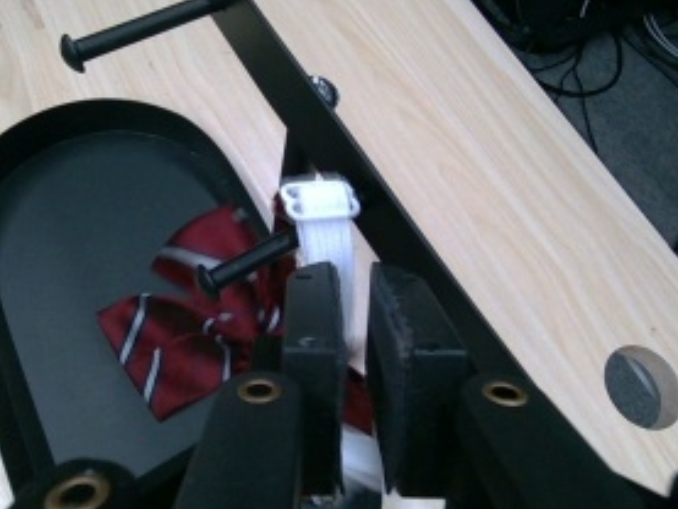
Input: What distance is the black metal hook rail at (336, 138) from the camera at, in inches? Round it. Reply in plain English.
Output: From where the picture was taken, the black metal hook rail at (336, 138) is about 5 in away.
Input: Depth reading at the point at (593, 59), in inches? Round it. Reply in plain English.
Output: From the viewpoint of this photo, the point at (593, 59) is 57 in away.
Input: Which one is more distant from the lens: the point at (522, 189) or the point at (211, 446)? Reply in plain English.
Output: Of the point at (522, 189) and the point at (211, 446), the camera is farther from the point at (522, 189).
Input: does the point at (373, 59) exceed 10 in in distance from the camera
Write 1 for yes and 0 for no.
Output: 1
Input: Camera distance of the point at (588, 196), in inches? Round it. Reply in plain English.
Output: The estimated depth of the point at (588, 196) from the camera is 15 in.
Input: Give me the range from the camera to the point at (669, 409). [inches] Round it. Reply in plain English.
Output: The depth of the point at (669, 409) is 13 in.
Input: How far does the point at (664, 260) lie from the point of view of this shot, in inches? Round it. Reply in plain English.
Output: The depth of the point at (664, 260) is 15 in.
